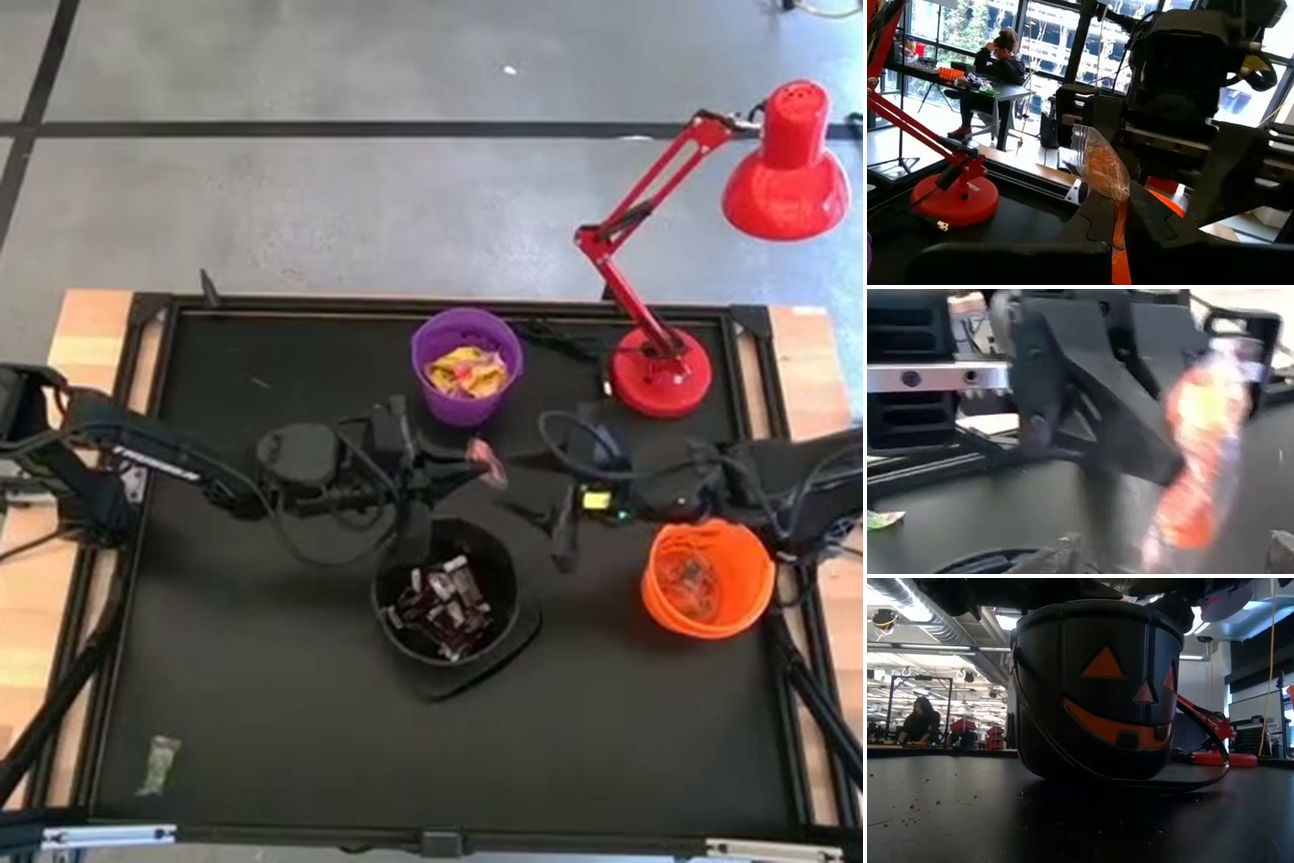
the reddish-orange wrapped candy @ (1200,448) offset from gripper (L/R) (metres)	0.007 right
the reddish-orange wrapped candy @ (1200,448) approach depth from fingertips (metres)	0.014
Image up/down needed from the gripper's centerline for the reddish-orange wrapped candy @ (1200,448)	up
